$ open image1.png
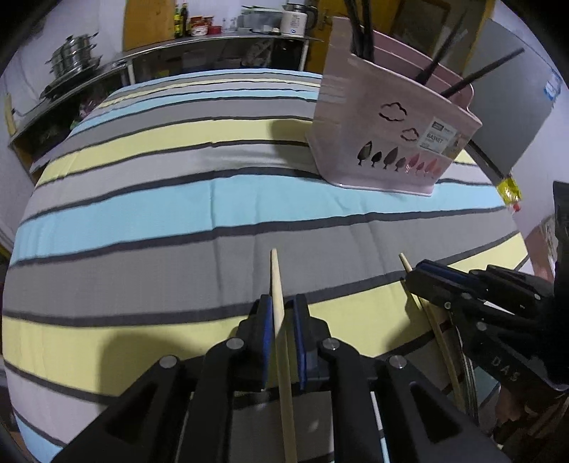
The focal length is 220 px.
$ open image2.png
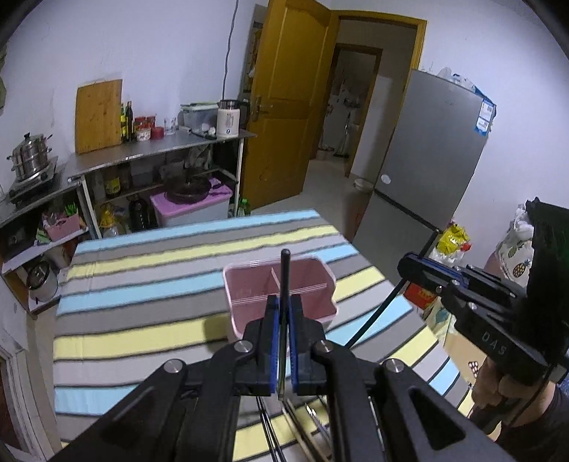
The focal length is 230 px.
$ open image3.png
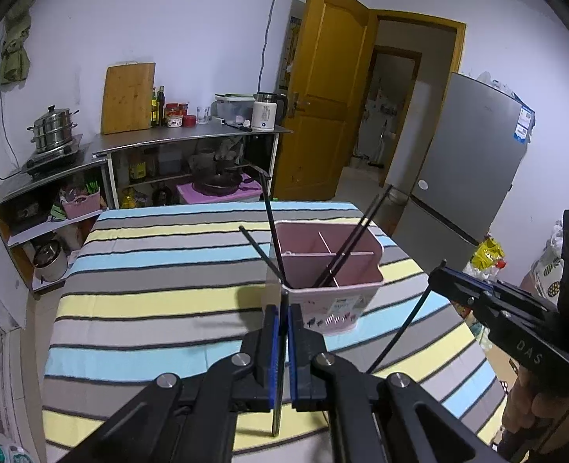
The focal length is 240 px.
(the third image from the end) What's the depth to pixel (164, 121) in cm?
19.9

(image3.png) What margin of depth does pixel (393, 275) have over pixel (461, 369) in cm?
18.3

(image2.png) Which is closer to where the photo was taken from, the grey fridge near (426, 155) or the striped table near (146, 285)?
striped table

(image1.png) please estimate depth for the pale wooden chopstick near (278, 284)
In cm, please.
12.5

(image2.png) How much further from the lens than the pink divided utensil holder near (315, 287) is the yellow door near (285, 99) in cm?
125.2

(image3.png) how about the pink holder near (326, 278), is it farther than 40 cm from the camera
No.

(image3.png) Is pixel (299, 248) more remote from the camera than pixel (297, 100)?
No.

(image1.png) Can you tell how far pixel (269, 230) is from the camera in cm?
14.7

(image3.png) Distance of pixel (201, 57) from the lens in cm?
122.1

